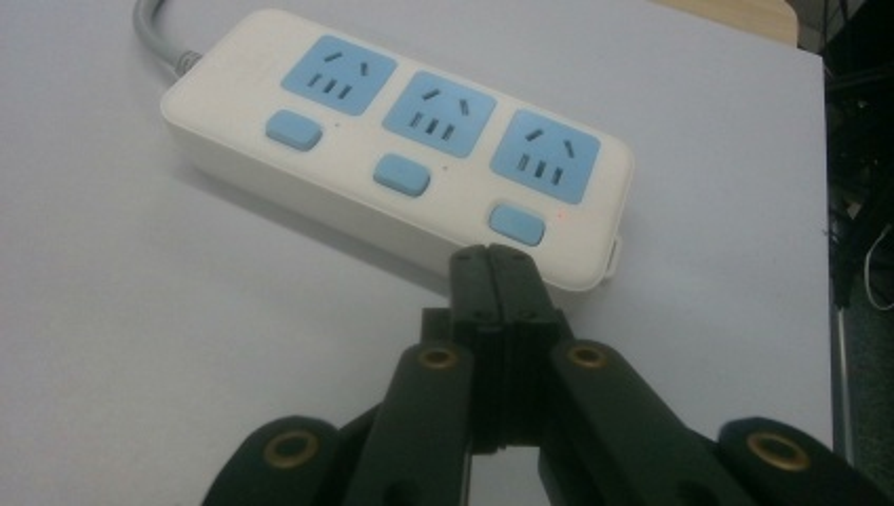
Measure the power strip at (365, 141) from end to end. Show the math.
True size: about 16.3 cm
Endpoints: (189, 73), (615, 239)
Size in pixels = sqrt((615 - 189)^2 + (239 - 73)^2) = 457 px
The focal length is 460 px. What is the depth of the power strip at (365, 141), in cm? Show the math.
Distance from the camera = focal length * true size / size in pixels = 460 * 16.3 / 457 = 16.4 cm
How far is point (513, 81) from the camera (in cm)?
22.2
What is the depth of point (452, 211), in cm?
15.0
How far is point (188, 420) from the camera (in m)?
0.141
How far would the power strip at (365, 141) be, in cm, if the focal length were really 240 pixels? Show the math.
Distance from the camera = focal length * true size / size in pixels = 240 * 16.3 / 457 = 8.6 cm
